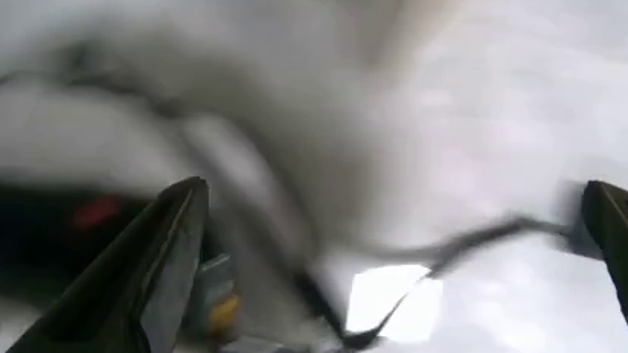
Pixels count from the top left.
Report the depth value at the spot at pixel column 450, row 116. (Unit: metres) 0.74
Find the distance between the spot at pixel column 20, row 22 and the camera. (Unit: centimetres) 76
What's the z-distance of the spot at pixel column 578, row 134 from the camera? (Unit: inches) 28
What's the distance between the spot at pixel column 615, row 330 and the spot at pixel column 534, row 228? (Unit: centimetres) 21
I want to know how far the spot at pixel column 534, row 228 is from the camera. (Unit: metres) 0.73
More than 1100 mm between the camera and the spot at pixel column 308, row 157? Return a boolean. False
